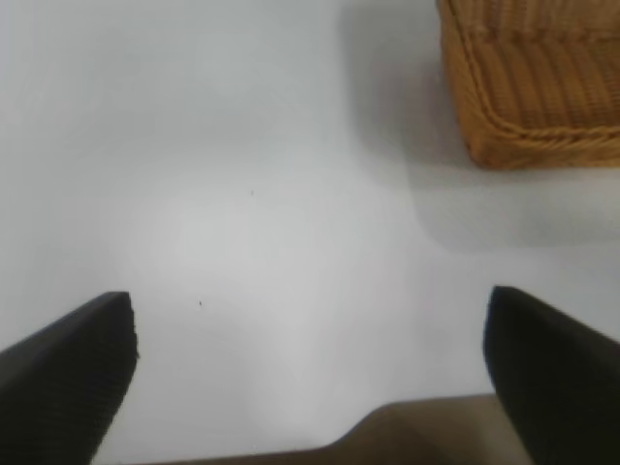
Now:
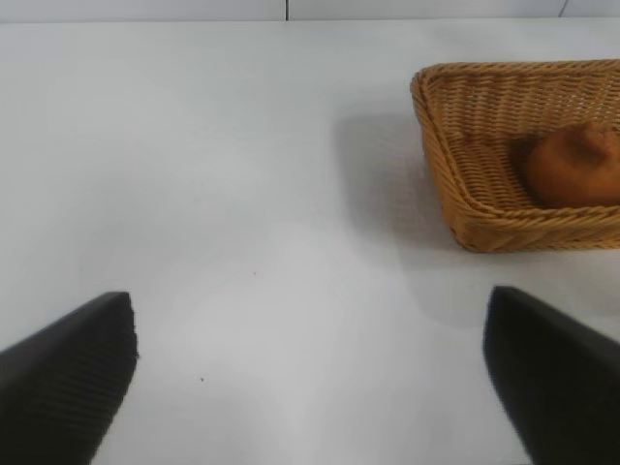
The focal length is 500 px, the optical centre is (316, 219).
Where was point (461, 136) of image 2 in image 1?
[485, 30]
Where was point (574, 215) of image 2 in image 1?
[606, 136]
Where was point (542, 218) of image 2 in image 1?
[571, 139]
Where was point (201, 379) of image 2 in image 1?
[200, 302]
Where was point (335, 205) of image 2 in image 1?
[340, 114]
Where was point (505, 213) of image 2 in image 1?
[530, 133]
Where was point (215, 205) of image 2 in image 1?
[208, 112]
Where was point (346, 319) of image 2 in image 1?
[349, 241]
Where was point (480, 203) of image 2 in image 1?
[503, 121]
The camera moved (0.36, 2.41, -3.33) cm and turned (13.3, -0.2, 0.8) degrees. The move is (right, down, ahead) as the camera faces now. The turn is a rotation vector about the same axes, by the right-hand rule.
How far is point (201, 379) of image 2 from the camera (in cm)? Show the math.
Same point in image 1: (200, 302)
Lens distortion: small
Corrected for the turn = (200, 302) rotated by (-13.3, 0.2, -0.8) degrees = (196, 430)
Disparity in y = 430 - 379 = 51 px
Pixels from centre = 430 - 219 = 211 px
Depth = (focal length * move down - pixels from centre * move ahead) / disparity = (500 * 2.41 - 211 * (-3.33)) / 51 = (1205 - (-702.63)) / 51 = 1907.63 / 51 = 37.4 cm
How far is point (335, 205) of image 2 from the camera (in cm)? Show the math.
Same point in image 1: (340, 114)
Lens distortion: small
Corrected for the turn = (340, 114) rotated by (-13.3, 0.2, -0.8) degrees = (341, 231)
Disparity in y = 231 - 205 = 26 px
Pixels from centre = 231 - 219 = 12 px
Depth = (focal length * move down - pixels from centre * move ahead) / disparity = (500 * 2.41 - 12 * (-3.33)) / 26 = (1205 - (-39.96)) / 26 = 1244.96 / 26 = 47.9 cm
